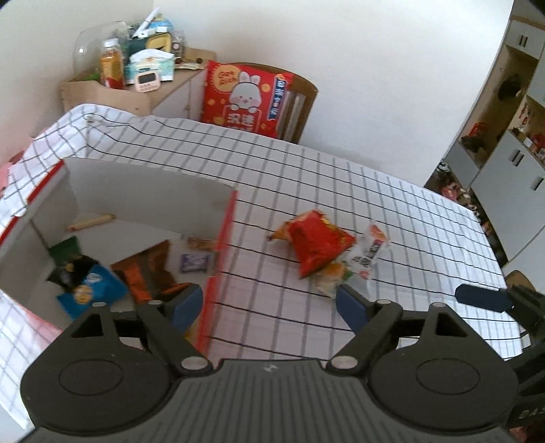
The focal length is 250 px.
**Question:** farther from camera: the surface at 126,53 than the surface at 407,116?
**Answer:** No.

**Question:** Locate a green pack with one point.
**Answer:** 65,247

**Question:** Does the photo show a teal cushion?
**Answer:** No.

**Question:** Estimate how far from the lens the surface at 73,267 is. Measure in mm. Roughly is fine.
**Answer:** 243 mm.

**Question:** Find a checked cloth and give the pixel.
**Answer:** 374,191

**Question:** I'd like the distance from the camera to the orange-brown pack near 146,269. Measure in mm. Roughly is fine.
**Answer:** 267 mm.

